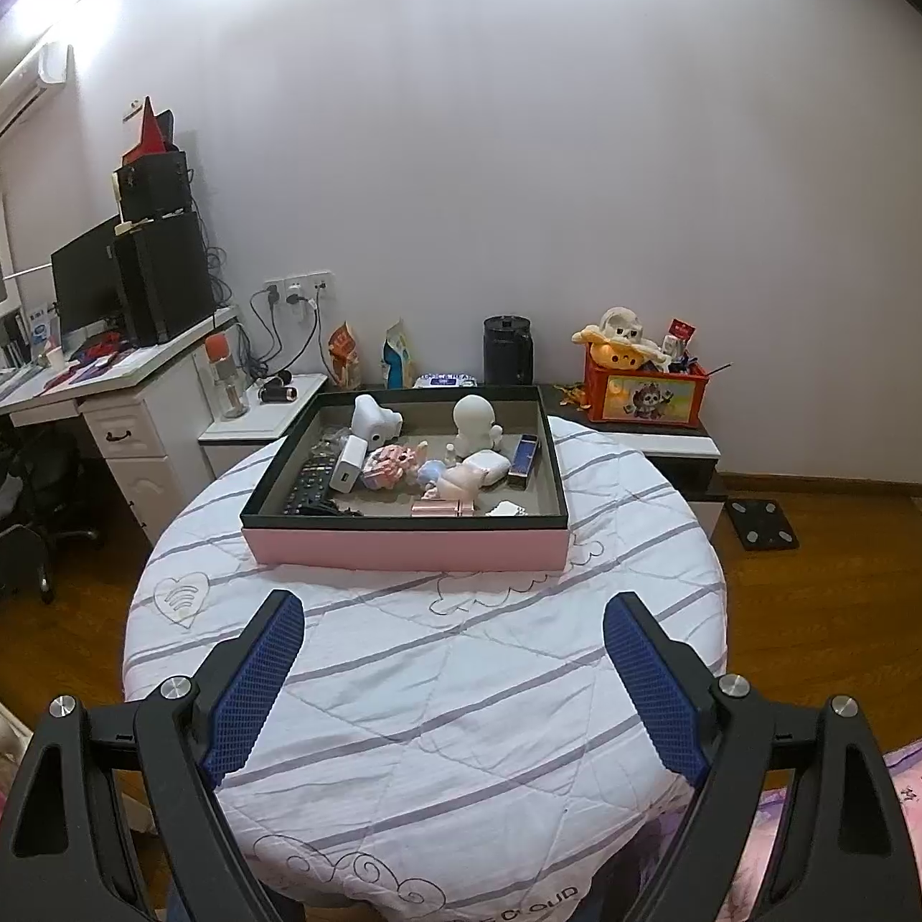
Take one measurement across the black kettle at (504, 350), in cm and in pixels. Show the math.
True span ~ 13.8 cm
Edges: (483, 350), (533, 350)
Apparent span = 533 - 483 = 50 px
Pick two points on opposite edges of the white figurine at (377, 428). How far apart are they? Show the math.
True span ~ 5.6 cm
Edges: (353, 413), (393, 438)
Apparent span = sqrt((393 - 353)**2 + (438 - 413)**2) = 47 px
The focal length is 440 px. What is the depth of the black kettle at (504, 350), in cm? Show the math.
Depth = focal length * true span / apparent span = 440 * 13.8 / 50 = 121.4 cm
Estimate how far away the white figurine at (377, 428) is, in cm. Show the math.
Depth = focal length * true span / apparent span = 440 * 5.6 / 47 = 52.4 cm
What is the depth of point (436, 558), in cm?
36.1
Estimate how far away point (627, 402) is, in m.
1.095
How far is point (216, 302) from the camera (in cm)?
128.2
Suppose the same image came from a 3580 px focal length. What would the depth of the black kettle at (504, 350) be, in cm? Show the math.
Depth = focal length * true span / apparent span = 3580 * 13.8 / 50 = 988.1 cm
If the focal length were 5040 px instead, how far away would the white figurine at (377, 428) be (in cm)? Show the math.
Depth = focal length * true span / apparent span = 5040 * 5.6 / 47 = 600.5 cm
